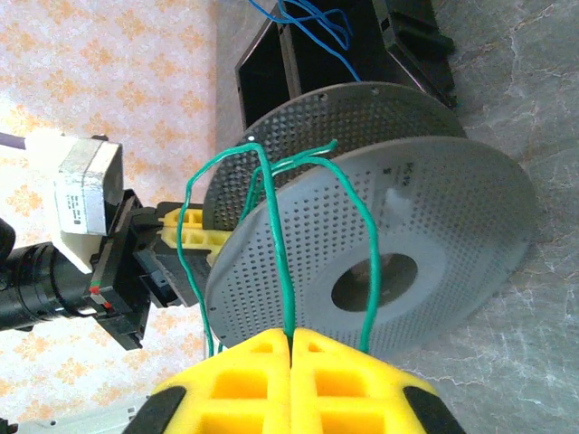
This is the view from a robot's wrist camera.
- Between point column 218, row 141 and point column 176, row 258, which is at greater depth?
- Point column 218, row 141.
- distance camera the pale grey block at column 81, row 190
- Depth: 0.180 metres.
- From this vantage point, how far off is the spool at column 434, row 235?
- 0.186 metres from the camera.
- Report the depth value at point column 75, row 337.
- That's 0.720 metres.
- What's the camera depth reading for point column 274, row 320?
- Somewhere near 0.207 metres.
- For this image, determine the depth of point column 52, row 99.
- About 0.658 metres.
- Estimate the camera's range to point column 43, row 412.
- It's roughly 0.706 metres from the lens.
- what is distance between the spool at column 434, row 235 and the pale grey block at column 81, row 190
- Looks like 0.185 metres.
